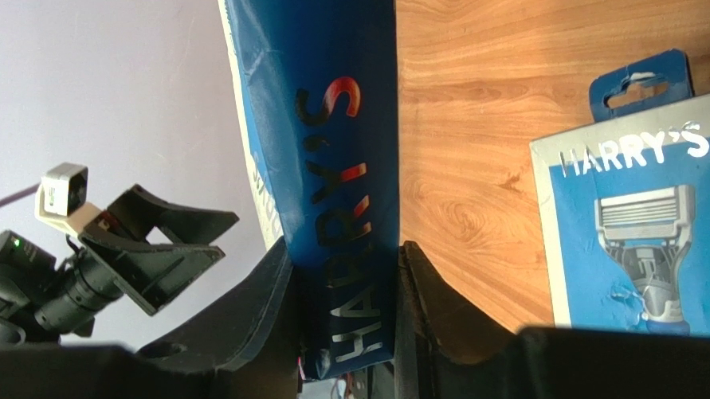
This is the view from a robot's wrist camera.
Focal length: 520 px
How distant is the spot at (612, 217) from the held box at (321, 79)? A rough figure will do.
19cm
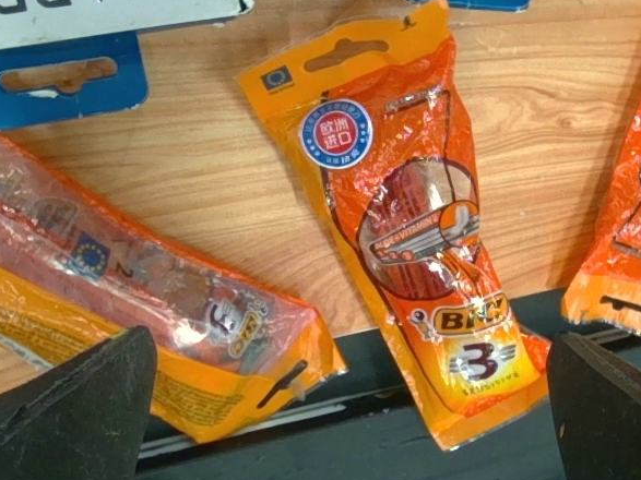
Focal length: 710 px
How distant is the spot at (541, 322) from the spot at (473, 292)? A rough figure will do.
9cm
